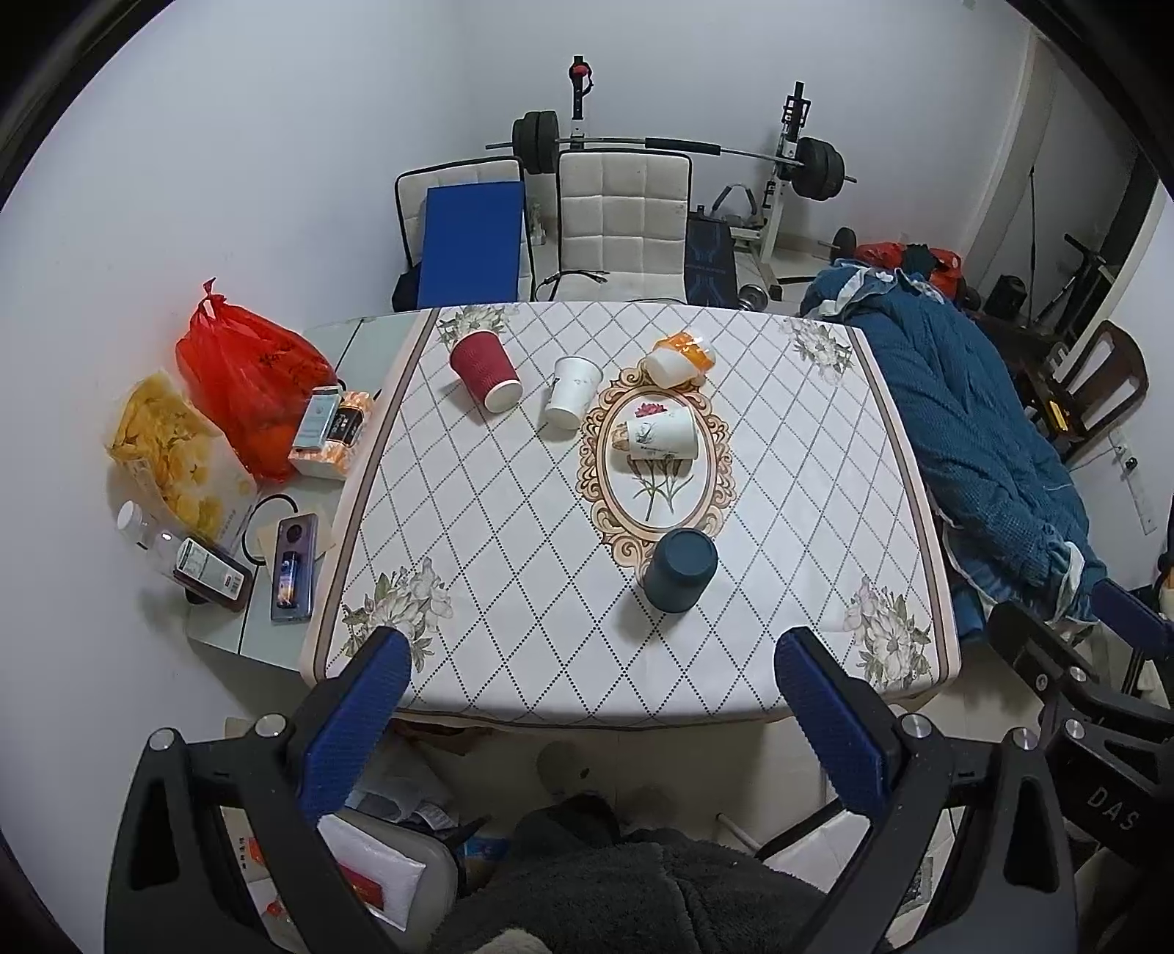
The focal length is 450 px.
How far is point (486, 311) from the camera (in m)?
0.782
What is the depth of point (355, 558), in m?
0.545
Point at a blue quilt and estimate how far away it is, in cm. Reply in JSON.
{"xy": [955, 428], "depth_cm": 105.1}
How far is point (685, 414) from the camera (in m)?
0.563
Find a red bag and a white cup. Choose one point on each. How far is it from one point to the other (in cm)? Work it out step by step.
Red bag: at (250, 372), depth ≈ 52.0 cm
White cup: at (577, 376), depth ≈ 60.9 cm
Gap in the image plane ≈ 49.5 cm
Depth gap = 60.9 - 52.0 = 8.9 cm
Distance = √(gap in the image plane² + depth gap²) = √(49.5² + 8.9²) = 50.3 cm
